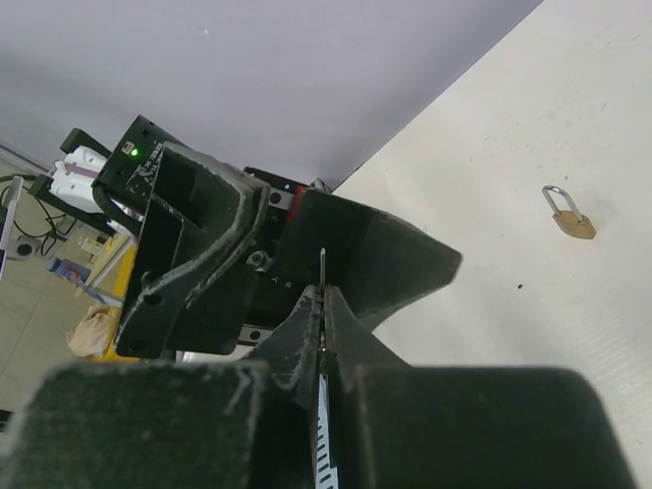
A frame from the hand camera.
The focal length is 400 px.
Depth to the surface at (324, 168), please.
The surface at (324, 168) sits about 30.4 inches away.

Tell me how far into the scene the surface at (394, 198) sits, measured from the camera.
Approximately 22.9 inches.

what is distance of the surface at (601, 454) to the camera
I'd estimate 1.2 inches.

Of the surface at (429, 48) and the surface at (227, 170), which lies nearer to the camera?
Should be the surface at (227, 170).

Could you check if the surface at (39, 73) is closer to the camera than 12 inches? Return a boolean.
false

If I'm looking through this camera, how far away is the surface at (520, 130)?
Looks like 18.8 inches.

How far from the surface at (324, 168) is the surface at (227, 170)?
They're about 25.1 inches apart.

